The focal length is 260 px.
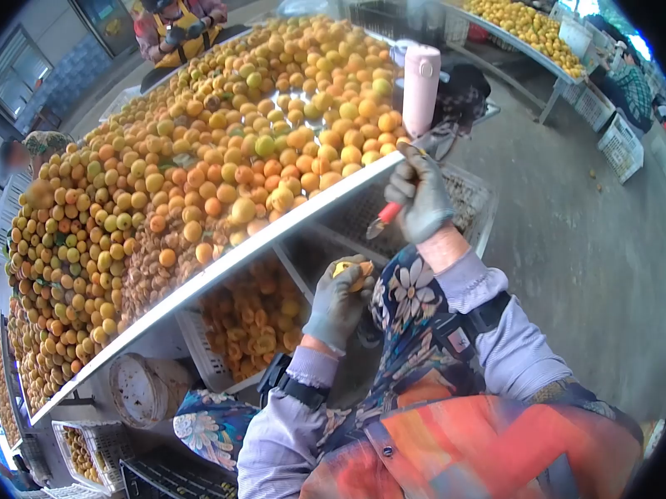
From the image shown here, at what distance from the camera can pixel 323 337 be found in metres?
0.307

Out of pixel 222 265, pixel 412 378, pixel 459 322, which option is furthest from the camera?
pixel 222 265

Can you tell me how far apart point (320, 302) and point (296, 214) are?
6.43 inches

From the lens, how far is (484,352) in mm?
269

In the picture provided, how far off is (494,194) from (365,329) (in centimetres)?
51.8

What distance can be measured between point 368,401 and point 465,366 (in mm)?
178

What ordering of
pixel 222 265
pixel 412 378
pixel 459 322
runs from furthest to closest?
pixel 222 265, pixel 412 378, pixel 459 322

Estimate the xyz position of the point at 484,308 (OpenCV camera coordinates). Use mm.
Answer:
(181, 68, 261)

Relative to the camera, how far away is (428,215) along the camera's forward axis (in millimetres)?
279

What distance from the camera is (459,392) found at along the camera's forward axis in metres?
0.339

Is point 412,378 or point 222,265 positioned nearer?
point 412,378

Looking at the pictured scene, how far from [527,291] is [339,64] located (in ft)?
3.313

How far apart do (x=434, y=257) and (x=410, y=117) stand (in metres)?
0.319

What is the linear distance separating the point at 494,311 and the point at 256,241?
0.373 m

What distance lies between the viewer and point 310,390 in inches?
11.31

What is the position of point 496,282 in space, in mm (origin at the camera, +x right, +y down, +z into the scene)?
(199, 38, 262)

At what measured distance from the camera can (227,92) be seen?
59.9cm

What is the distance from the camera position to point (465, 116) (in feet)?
1.476

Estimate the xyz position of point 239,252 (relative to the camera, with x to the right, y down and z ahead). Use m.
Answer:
(-0.159, 0.004, 0.418)

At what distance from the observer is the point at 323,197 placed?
0.431 meters

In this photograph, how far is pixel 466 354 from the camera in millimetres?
275

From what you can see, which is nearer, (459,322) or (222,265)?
(459,322)
